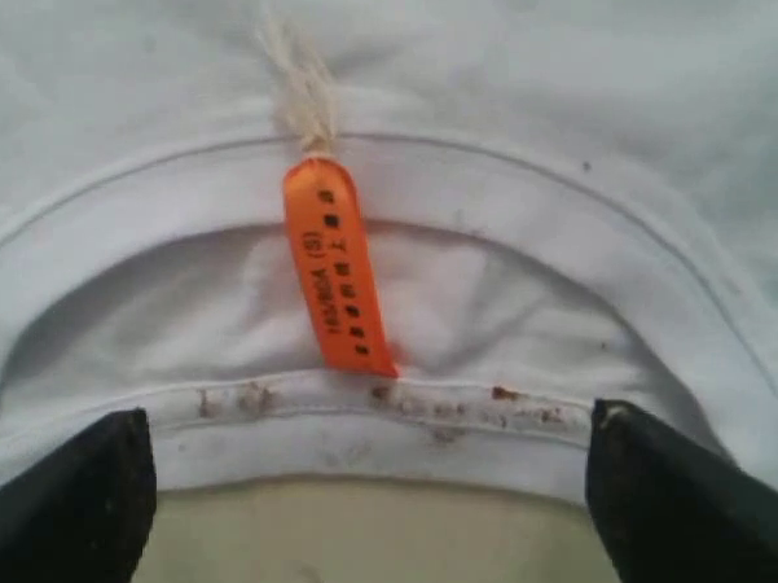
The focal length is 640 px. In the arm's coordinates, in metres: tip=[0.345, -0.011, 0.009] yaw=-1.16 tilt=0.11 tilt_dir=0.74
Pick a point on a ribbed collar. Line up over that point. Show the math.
Ribbed collar: pixel (377, 420)
Spot straight below the gripper: (371, 405)
Gap right in the image ≈ 0.002 m
Gap up in the image ≈ -0.004 m
Image right, in the arm's axes = (cos(yaw), sin(yaw)) = (cos(-1.16), sin(-1.16)) = (0.399, -0.917)
Image up, in the arm's axes = (-sin(yaw), cos(yaw)) = (0.917, 0.399)
Move = gap right × image right + gap up × image up = 0.002 × (0.399, -0.917) + (-0.004) × (0.917, 0.399) = (-0.003, -0.003) m
New position = tip + move = (0.345, -0.011) + (-0.003, -0.003) = (0.342, -0.014) m
Distance to move = √((-0.003)² + (-0.003)²) = 0.004 m
Already lined up (within 0.02 m)? 0.004 < 0.02, so yes
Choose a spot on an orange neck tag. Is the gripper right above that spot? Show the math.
Orange neck tag: pixel (334, 268)
Spot straight below the gripper: (371, 405)
Gap right in the image ≈ -0.007 m
Gap up in the image ≈ 0.034 m
Image right, in the arm's axes = (cos(yaw), sin(yaw)) = (cos(-1.16), sin(-1.16)) = (0.399, -0.917)
Image up, in the arm's axes = (-sin(yaw), cos(yaw)) = (0.917, 0.399)
Move = gap right × image right + gap up × image up = -0.007 × (0.399, -0.917) + 0.034 × (0.917, 0.399) = (0.028, 0.020) m
New position = tip + move = (0.345, -0.011) + (0.028, 0.020) = (0.373, 0.009) m
Distance to move = √(0.028² + 0.020²) = 0.034 m
Lined up (within 0.02 m)? 0.034 ≥ 0.02, so no
